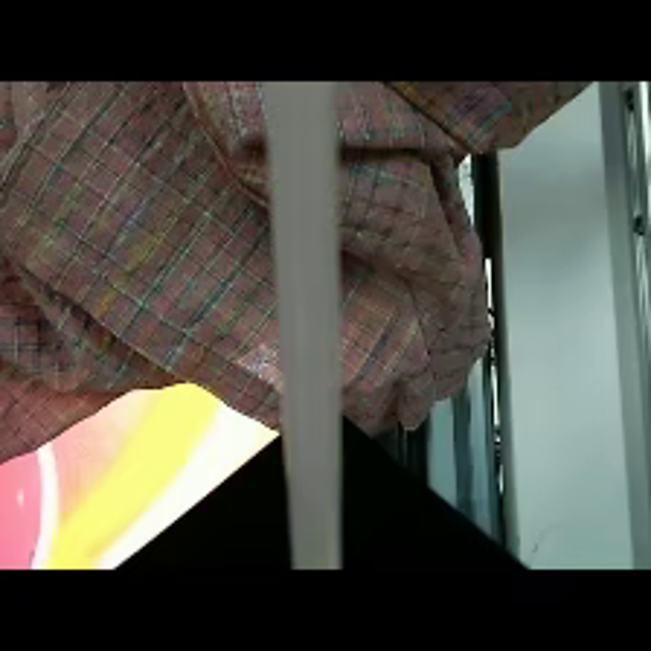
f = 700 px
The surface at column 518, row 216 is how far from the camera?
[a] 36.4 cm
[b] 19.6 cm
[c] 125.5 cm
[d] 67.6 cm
[a]
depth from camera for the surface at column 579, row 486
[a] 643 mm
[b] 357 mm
[b]
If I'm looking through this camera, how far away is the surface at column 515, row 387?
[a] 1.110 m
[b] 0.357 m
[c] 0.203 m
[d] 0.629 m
[b]
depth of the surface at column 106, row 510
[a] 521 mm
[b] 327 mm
[b]
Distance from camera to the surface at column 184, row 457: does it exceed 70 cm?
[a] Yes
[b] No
[b]
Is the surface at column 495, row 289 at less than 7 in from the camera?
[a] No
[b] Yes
[a]
